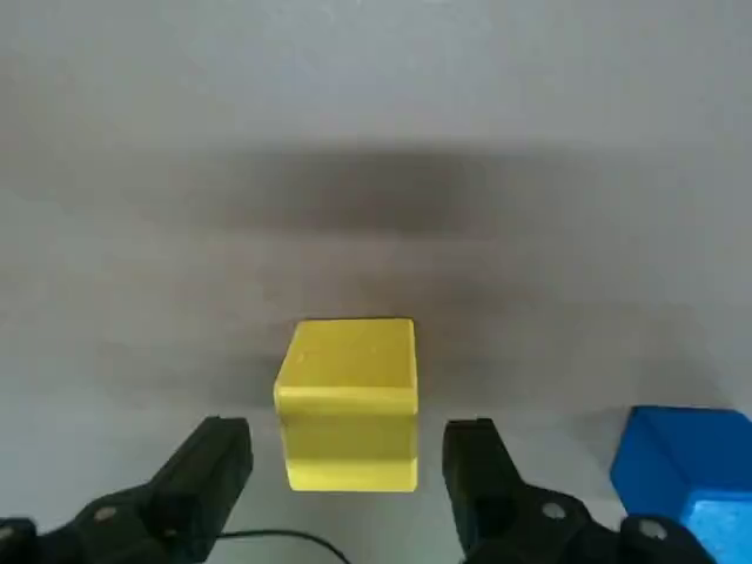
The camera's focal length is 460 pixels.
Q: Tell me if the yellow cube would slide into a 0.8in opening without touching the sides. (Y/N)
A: N
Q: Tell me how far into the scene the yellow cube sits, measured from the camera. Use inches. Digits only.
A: 6.0
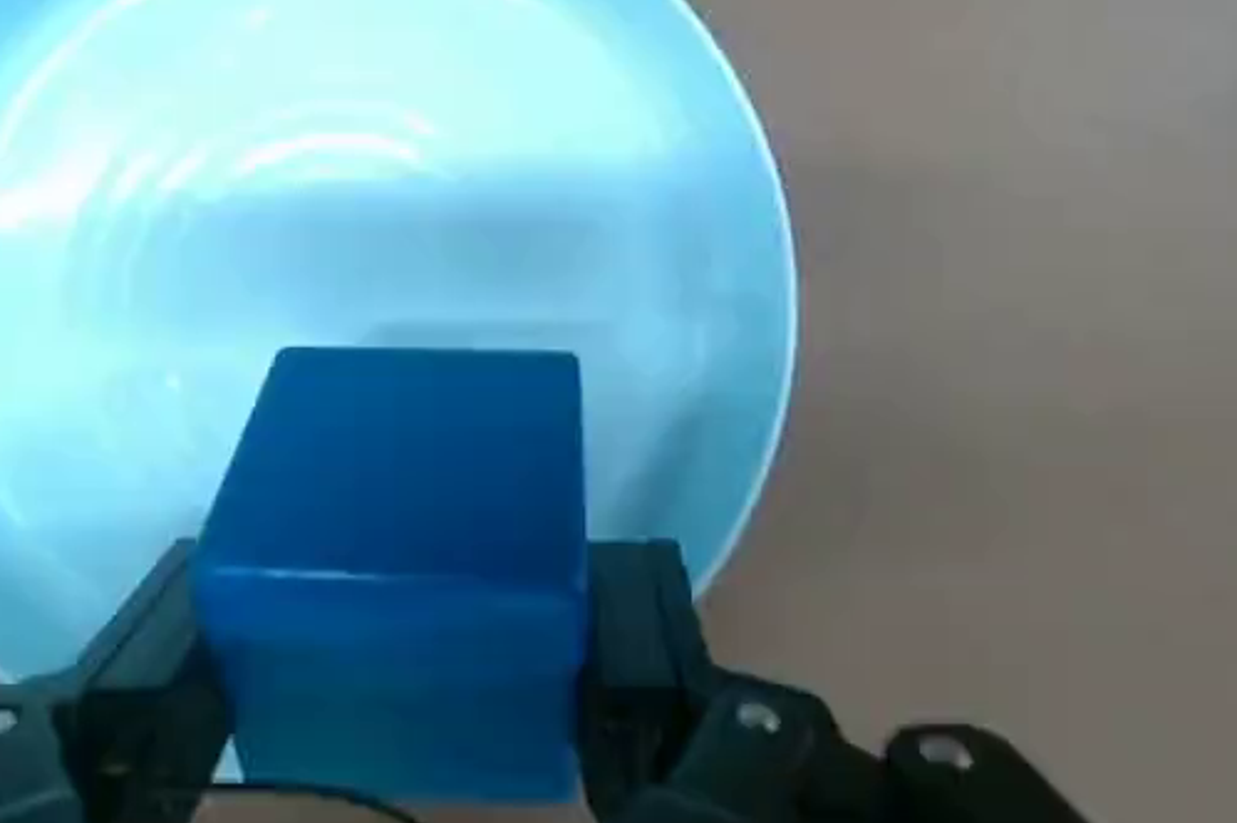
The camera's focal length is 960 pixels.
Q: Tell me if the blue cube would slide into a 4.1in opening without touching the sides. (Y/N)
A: Y
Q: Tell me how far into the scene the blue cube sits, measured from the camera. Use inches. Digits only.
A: 4.3
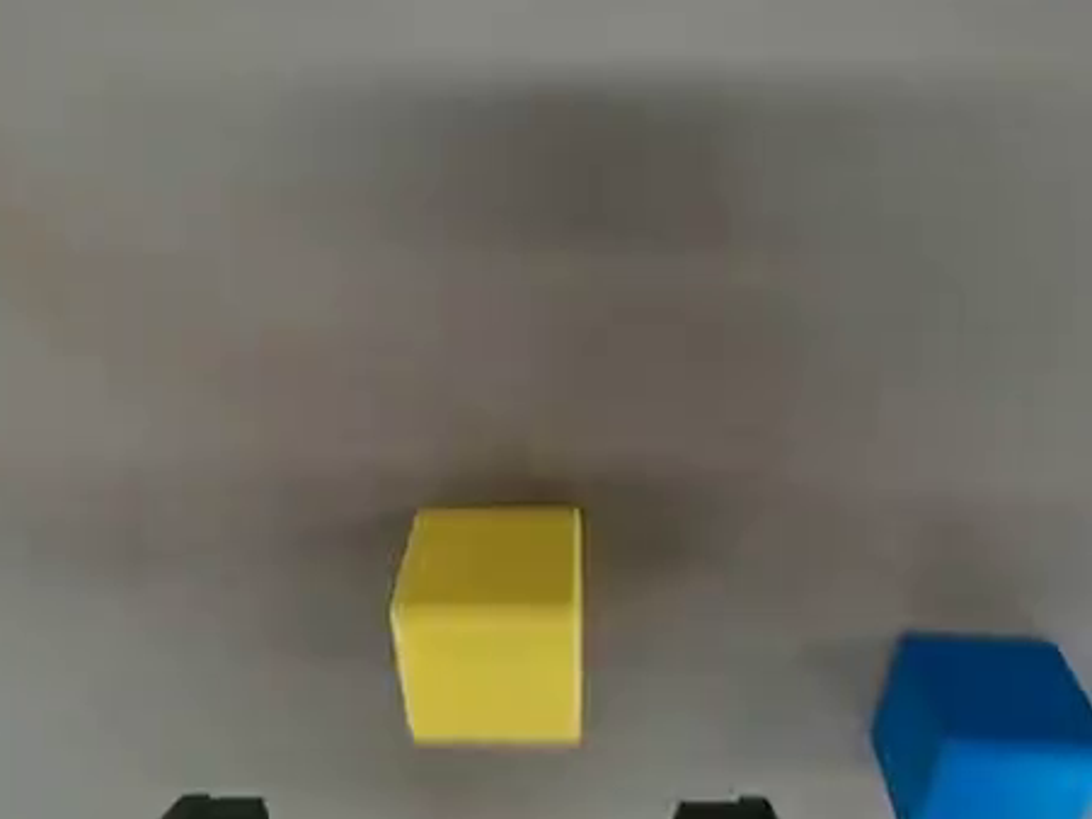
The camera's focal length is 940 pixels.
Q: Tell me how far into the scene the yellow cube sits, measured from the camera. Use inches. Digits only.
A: 9.5
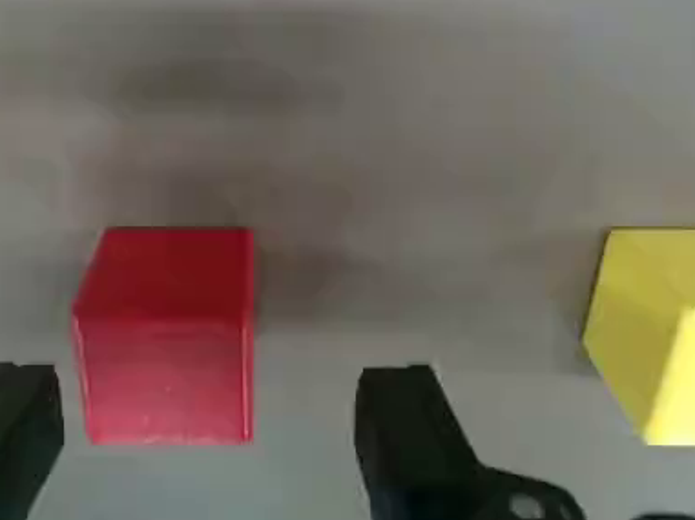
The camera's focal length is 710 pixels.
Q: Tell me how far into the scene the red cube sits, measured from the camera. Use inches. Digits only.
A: 7.2
